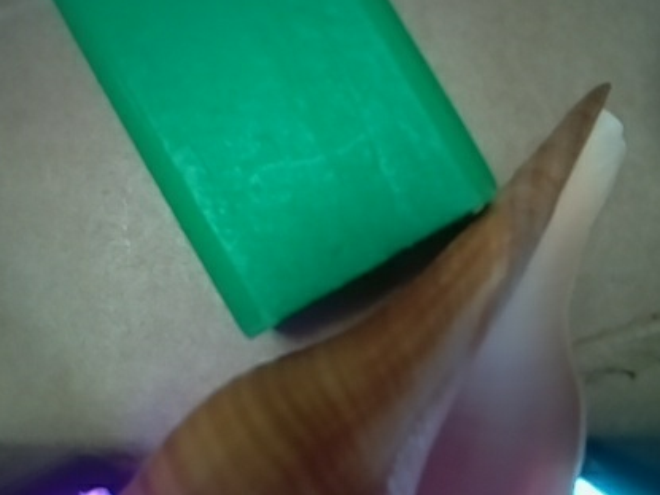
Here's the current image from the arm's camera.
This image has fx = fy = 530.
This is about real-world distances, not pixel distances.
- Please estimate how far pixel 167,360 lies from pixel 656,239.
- 2.5 inches
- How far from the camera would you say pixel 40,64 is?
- 2.7 inches
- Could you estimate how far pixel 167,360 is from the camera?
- 2.5 inches
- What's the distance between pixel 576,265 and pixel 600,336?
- 0.4 inches
